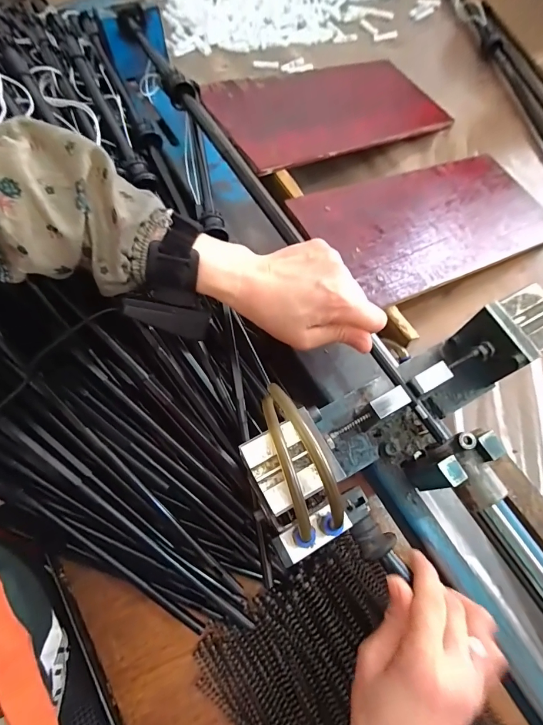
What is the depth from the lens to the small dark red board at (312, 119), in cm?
51.4
